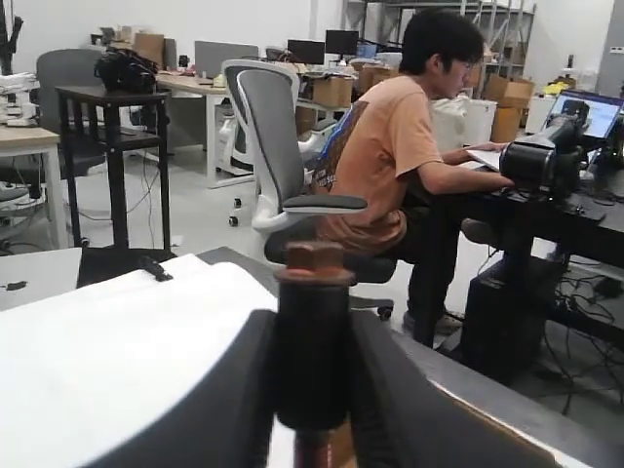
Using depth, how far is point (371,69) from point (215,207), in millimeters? The distance is about 1550 mm.
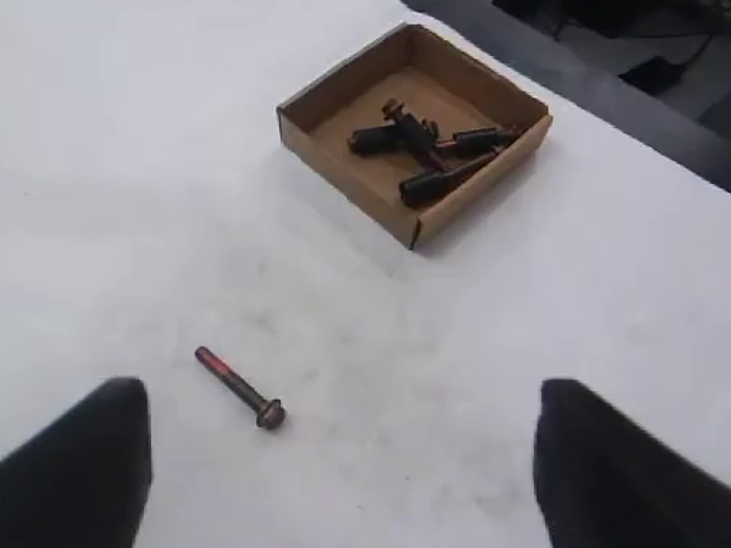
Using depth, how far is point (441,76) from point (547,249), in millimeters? The distance is about 181 mm.
